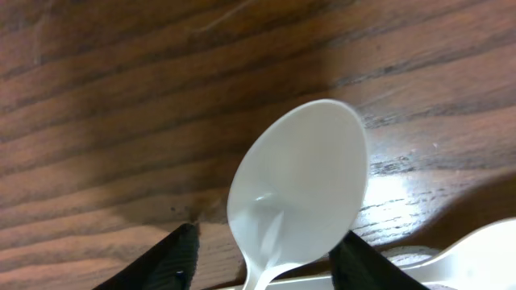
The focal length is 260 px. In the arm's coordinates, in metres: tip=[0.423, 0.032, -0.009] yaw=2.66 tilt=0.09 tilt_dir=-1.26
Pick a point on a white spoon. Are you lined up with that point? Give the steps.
White spoon: at (298, 186)
Going straight down, the gripper lands at: (256, 237)
Gap right in the image ~ 0.013 m
Gap up in the image ~ 0.024 m
Image right, in the arm's axes = (cos(yaw), sin(yaw)) = (cos(2.66), sin(2.66)) = (-0.886, 0.463)
Image up, in the arm's axes = (-sin(yaw), cos(yaw)) = (-0.463, -0.886)
Move = gap right * image right + gap up * image up = 0.013 * (-0.886, 0.463) + 0.024 * (-0.463, -0.886) = (-0.023, -0.015) m
New position = tip + move = (0.423, 0.032) + (-0.023, -0.015) = (0.400, 0.017) m
Length of the move = sqrt((-0.023)**2 + (-0.015)**2) = 0.027 m
Lined up (within 0.02 m)? 0.027 >= 0.02, so no
